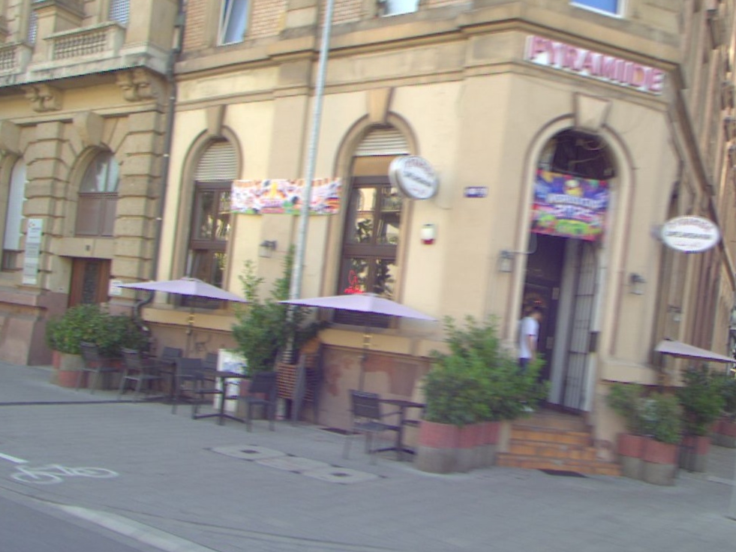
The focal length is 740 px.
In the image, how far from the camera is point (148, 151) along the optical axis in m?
16.2

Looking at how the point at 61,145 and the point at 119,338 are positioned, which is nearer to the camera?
the point at 119,338

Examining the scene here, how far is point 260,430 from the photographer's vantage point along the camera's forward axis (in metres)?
11.3

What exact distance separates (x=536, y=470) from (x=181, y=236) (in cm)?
876

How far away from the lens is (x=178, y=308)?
50.6 feet

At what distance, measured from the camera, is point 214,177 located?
15.4 meters

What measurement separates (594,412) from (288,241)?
238 inches

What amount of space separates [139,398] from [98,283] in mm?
4828

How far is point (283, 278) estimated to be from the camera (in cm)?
1347

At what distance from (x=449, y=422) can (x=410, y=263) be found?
3264mm

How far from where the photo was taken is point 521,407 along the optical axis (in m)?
10.2

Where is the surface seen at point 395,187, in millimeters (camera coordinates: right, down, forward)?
(430, -1232, 11075)

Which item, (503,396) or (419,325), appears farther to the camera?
(419,325)

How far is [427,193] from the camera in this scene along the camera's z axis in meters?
11.5

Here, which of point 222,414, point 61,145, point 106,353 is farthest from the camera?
point 61,145

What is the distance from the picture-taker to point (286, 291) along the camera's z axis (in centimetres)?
1308

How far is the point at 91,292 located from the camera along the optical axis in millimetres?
18127

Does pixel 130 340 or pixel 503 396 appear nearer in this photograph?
pixel 503 396

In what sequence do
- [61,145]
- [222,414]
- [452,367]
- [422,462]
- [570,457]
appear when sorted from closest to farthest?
[422,462], [452,367], [570,457], [222,414], [61,145]

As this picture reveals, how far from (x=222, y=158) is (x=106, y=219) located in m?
3.99

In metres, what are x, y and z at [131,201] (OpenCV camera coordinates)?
(-4.84, -1.43, 16.41)

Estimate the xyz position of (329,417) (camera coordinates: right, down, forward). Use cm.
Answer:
(-64, 229, 1248)

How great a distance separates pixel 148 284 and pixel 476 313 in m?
6.74
